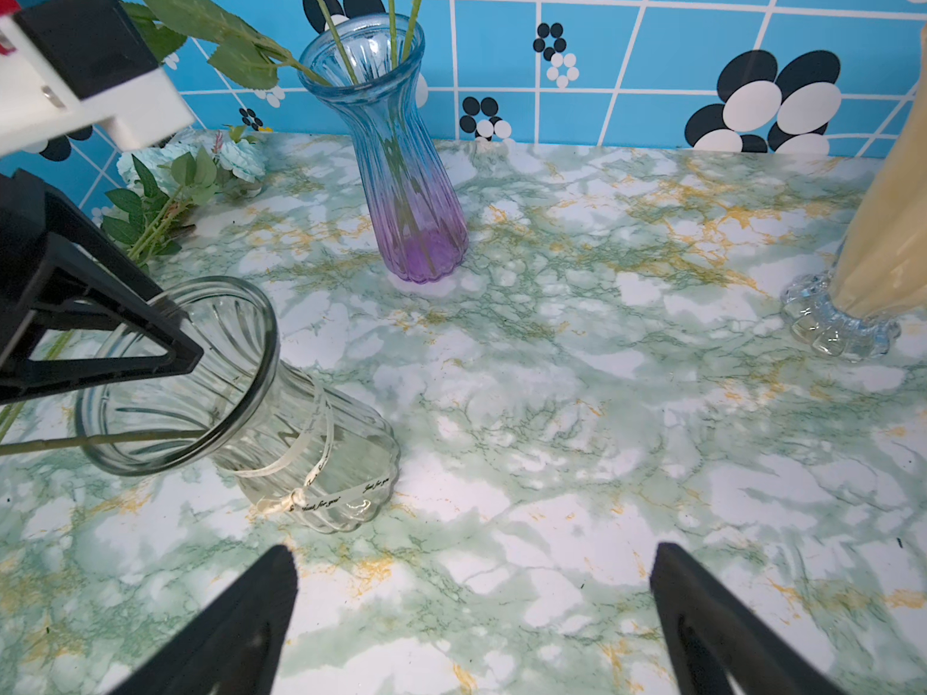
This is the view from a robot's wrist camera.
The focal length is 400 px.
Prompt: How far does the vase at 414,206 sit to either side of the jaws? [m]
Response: 0.050 m left

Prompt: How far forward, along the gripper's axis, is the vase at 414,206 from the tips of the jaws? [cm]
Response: About 33.5 cm

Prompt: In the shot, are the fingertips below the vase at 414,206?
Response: Yes

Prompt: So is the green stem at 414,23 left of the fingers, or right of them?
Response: Left

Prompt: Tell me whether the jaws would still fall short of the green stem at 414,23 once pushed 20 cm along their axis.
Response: Yes

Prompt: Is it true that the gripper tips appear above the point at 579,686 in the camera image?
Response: Yes

